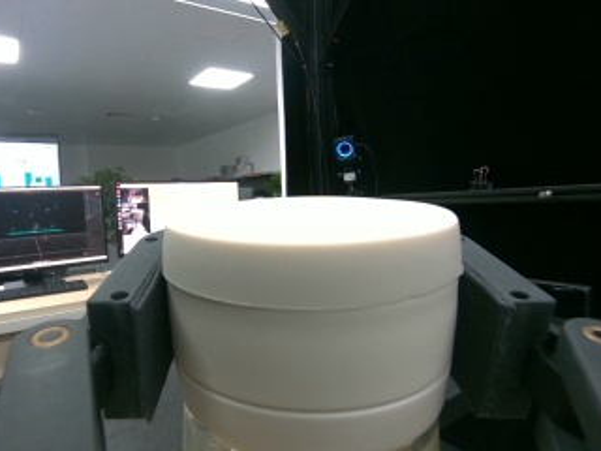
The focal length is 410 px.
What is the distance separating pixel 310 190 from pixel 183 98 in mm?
3419

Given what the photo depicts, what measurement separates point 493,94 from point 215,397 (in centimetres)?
115.2

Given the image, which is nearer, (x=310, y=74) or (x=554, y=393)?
(x=554, y=393)

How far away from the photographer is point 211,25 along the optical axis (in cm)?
312.7

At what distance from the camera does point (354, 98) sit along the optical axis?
136.4 centimetres

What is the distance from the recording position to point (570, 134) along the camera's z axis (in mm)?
939

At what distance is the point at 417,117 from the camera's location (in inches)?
47.56

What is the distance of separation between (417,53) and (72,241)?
4.762ft

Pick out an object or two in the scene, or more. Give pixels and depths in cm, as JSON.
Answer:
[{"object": "lid", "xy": [310, 282], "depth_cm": 6.1}]

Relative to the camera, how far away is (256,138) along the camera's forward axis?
5415 mm

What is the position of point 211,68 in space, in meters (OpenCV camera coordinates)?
(-0.866, -1.513, 3.877)

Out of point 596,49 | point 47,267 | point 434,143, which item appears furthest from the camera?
point 47,267

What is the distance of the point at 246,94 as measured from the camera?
4.690 metres

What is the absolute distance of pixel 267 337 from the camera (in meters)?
0.064

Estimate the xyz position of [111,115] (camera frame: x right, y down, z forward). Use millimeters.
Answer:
(-2266, -1318, 4715)

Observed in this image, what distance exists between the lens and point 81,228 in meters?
1.635

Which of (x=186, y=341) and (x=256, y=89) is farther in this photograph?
(x=256, y=89)

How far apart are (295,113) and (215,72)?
266.2 centimetres
